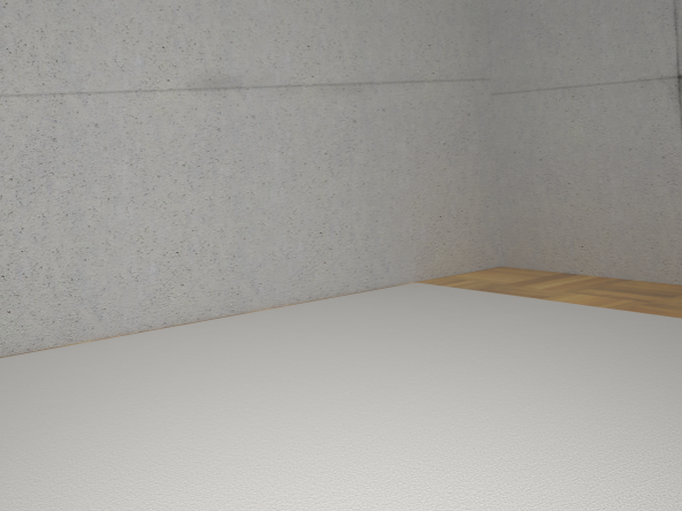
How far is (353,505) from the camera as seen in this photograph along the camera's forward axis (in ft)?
8.55

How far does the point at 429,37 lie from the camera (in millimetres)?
6024

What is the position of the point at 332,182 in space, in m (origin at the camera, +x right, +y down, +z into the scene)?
(-0.05, -0.41, 5.69)

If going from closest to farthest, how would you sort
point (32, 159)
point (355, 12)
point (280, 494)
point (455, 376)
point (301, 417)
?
point (280, 494)
point (301, 417)
point (455, 376)
point (32, 159)
point (355, 12)

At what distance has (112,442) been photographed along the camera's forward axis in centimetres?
327

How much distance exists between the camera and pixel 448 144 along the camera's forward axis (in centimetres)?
616

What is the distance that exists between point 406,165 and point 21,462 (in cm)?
335

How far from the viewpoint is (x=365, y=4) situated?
5742 millimetres

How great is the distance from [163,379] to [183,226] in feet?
4.21

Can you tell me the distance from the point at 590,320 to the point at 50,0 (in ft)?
9.52

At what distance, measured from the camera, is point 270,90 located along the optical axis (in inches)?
213

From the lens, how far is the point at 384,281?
5942mm

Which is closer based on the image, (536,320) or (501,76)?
(536,320)

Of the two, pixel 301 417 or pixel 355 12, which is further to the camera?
pixel 355 12

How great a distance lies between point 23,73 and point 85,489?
245 cm

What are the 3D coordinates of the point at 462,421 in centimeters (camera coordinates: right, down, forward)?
(38, 51, 324)

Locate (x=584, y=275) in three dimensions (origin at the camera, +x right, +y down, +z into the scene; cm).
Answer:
(140, 11, 590)

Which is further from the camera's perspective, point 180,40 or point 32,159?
point 180,40

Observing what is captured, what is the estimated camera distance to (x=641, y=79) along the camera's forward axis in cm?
540

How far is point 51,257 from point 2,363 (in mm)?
536

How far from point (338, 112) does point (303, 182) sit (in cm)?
46

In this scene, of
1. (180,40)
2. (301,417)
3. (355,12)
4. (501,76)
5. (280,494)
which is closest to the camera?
(280,494)

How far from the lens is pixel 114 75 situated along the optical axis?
491 cm
